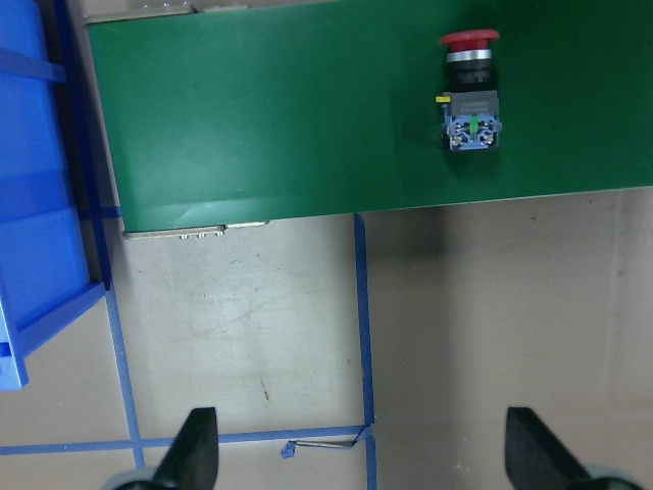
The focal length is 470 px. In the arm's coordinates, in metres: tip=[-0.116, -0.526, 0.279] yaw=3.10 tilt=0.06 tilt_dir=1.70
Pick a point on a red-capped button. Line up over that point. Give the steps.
Red-capped button: pixel (467, 40)
Spot straight below the gripper: (341, 256)
Gap right in the picture ≈ 0.088 m
Gap up in the picture ≈ 0.167 m
Picture right, in the arm's axes = (cos(yaw), sin(yaw)) = (cos(3.10), sin(3.10)) = (-0.999, 0.042)
Picture up, in the arm's axes = (-sin(yaw), cos(yaw)) = (-0.042, -0.999)
Move = gap right × picture right + gap up × picture up = 0.088 × (-0.999, 0.042) + 0.167 × (-0.042, -0.999) = (-0.095, -0.163) m
Target = tip + move = (-0.116, -0.526) + (-0.095, -0.163) = (-0.211, -0.689) m
Distance to move = √((-0.095)² + (-0.163)²) = 0.189 m
Lined up before moving (within 0.02 m)? 0.189 ≥ 0.02, so no
